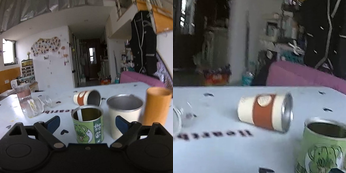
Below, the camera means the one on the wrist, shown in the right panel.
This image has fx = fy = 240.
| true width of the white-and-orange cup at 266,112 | 7 cm. |
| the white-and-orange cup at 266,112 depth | 47 cm. |
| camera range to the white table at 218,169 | 35 cm. |
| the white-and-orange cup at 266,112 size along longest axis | 12 cm. |
